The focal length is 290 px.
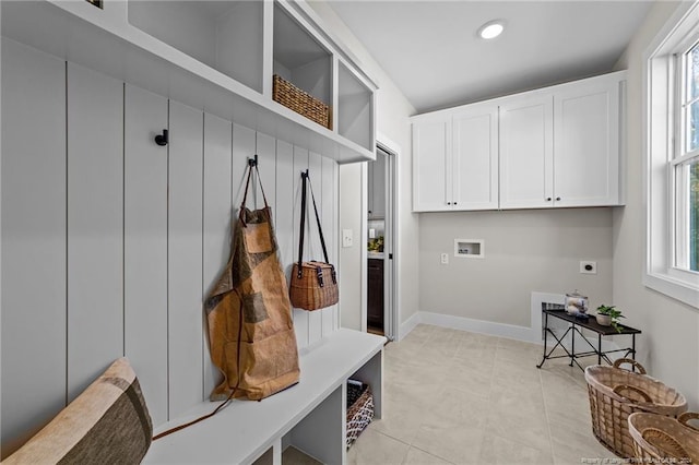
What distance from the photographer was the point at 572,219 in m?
2.70

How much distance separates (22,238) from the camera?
0.65 m

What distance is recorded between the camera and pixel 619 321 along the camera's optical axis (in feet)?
7.59

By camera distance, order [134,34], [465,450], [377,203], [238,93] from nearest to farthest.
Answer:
[134,34]
[238,93]
[465,450]
[377,203]

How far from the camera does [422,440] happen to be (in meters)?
1.52

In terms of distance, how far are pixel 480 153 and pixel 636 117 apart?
110 centimetres

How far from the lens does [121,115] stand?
2.65 ft

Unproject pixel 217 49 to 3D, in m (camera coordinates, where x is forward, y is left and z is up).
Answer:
(1.08, 0.49, 0.68)

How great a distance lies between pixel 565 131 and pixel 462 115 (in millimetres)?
894

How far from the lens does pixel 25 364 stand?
2.16 ft

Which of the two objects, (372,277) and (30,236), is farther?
(372,277)

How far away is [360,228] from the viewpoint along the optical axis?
7.47 ft

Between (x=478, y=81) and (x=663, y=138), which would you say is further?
(x=478, y=81)

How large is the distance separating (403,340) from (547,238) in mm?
1700

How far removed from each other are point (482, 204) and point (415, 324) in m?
1.48

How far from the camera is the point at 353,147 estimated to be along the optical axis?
1.44 meters

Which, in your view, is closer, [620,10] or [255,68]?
[255,68]

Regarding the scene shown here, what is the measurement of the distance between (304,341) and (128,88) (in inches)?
48.2

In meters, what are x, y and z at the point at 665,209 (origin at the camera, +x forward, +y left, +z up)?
(1.87, -2.02, 0.15)

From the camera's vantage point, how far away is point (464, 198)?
295 cm

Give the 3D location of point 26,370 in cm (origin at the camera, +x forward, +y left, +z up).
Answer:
(66, 73, -31)

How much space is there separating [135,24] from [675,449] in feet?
8.17

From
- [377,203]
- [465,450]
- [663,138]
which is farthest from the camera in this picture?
[377,203]
